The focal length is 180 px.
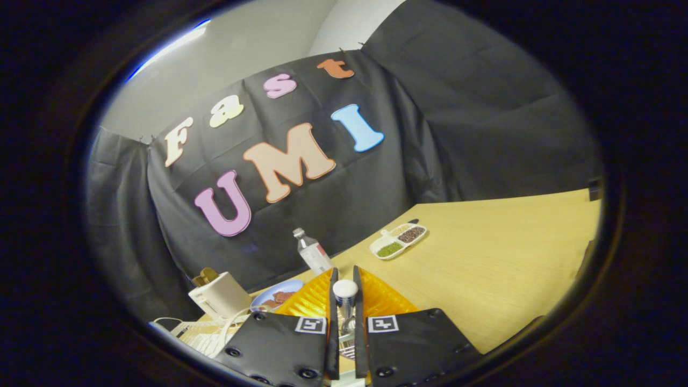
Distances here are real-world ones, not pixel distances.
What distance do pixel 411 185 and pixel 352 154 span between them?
1.026 ft

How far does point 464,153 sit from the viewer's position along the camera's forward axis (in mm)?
668

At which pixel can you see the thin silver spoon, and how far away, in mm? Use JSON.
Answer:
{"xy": [345, 293], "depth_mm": 82}

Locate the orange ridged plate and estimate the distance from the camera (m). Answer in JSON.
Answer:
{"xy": [312, 298], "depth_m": 0.086}

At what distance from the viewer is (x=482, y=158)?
598 millimetres

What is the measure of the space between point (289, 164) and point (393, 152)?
466 millimetres

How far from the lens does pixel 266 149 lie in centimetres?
72.9

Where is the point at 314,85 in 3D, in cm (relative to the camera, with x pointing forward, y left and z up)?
(76.2, 19.3, 73.5)

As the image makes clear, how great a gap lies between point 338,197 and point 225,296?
0.621 m

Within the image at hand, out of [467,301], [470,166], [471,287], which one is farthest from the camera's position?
[470,166]

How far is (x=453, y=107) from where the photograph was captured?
0.596 metres

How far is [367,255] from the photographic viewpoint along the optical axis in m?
0.482

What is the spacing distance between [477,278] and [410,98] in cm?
95.5

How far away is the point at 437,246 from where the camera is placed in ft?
1.103

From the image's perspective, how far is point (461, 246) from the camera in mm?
283

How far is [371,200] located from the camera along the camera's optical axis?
2.481 feet

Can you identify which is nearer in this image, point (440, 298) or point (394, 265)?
point (440, 298)

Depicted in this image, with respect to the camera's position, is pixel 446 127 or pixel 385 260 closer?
pixel 385 260

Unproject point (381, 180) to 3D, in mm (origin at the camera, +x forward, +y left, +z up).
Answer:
(752, -141, 101)
